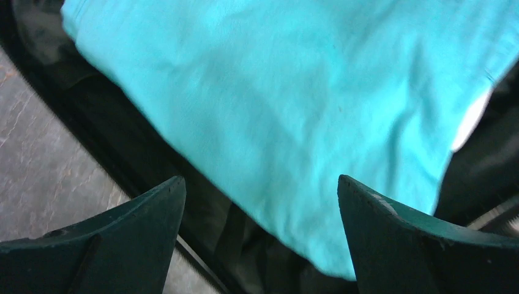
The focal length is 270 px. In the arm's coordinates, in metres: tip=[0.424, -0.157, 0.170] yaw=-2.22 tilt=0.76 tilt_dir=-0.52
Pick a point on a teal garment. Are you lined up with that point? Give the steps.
Teal garment: pixel (300, 92)
Where the gripper would land if lowered straight down: (268, 163)
Gap right in the picture ≈ 0.023 m
Gap up in the picture ≈ 0.053 m
Picture right, in the arm's axes = (cos(yaw), sin(yaw)) = (cos(-2.22), sin(-2.22)) = (-0.605, -0.797)
Picture up, in the arm's axes = (-sin(yaw), cos(yaw)) = (0.797, -0.605)
Move = gap right * picture right + gap up * picture up = 0.023 * (-0.605, -0.797) + 0.053 * (0.797, -0.605) = (0.028, -0.050) m
New position = tip + move = (0.424, -0.157) + (0.028, -0.050) = (0.452, -0.207) m
Length of the move = sqrt(0.028^2 + (-0.050)^2) = 0.057 m
Lined up (within 0.02 m)? 0.057 >= 0.02, so no
